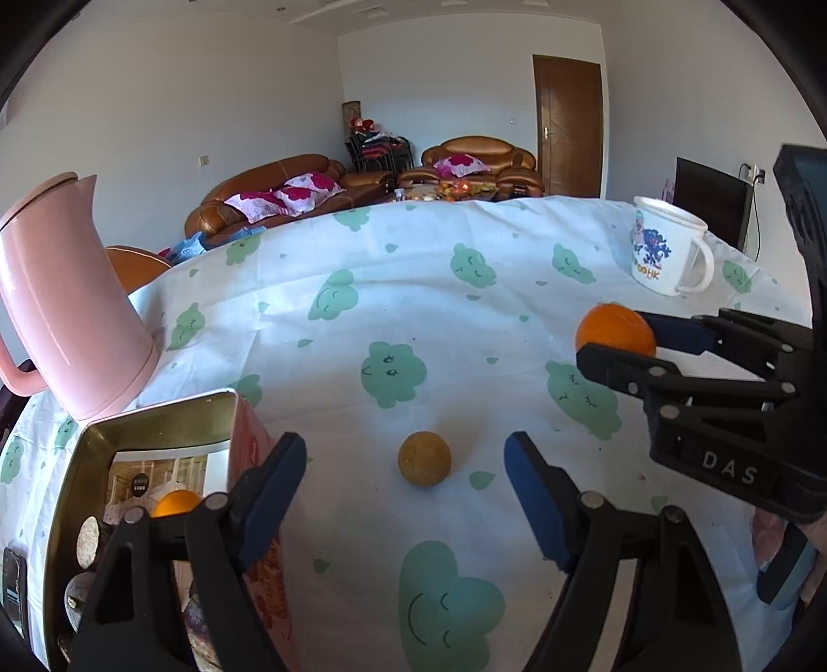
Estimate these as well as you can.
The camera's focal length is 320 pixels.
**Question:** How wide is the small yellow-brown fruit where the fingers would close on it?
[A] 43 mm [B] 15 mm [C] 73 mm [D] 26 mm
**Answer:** [D] 26 mm

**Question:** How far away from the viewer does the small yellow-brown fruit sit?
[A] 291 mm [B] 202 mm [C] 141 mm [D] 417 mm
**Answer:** [C] 141 mm

